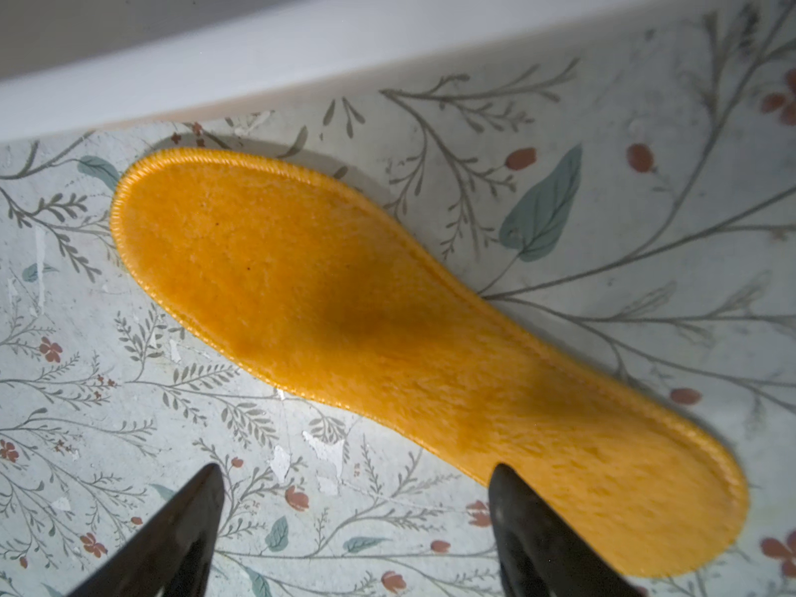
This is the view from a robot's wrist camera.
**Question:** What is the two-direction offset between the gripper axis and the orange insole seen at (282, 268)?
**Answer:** 1.1 in left; 1.6 in up

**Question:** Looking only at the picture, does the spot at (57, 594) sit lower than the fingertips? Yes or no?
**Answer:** yes

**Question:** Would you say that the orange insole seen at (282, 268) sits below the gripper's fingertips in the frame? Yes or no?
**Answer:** no

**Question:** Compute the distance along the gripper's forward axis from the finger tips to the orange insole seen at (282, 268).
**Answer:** 2.0 in

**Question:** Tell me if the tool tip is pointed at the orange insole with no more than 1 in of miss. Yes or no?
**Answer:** no

